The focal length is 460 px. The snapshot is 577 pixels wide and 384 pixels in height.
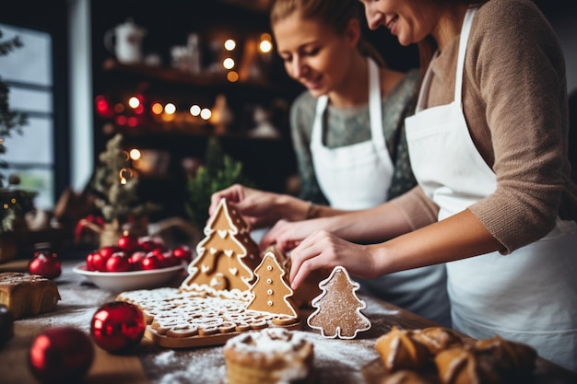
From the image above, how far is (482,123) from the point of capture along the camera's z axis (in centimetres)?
110

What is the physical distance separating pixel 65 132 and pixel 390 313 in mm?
3124

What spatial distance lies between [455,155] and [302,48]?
0.85 m

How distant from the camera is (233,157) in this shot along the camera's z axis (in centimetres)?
420

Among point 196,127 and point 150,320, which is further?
point 196,127

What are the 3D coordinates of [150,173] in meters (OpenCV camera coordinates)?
(-1.02, -0.14, 3.43)

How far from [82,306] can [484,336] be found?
1006mm

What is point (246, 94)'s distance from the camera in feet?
14.0

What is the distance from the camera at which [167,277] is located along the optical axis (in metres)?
1.28

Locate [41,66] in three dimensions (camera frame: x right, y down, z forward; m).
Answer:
(-1.79, -0.91, 3.34)

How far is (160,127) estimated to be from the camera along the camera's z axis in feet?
11.4

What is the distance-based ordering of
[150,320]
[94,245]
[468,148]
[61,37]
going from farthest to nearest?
[61,37]
[94,245]
[468,148]
[150,320]

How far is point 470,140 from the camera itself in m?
1.11

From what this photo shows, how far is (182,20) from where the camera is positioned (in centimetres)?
375

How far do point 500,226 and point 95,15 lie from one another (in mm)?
3217

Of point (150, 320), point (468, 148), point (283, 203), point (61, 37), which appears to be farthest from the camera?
point (61, 37)

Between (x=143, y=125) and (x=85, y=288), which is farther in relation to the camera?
(x=143, y=125)

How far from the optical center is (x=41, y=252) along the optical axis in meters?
1.30

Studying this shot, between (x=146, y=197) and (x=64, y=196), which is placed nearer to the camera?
(x=64, y=196)

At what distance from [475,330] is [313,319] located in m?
0.56

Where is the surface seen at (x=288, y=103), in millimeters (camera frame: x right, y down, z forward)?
(-4, -853, 4453)

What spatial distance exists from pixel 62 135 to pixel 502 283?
10.6 ft

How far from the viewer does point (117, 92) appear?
3436 mm
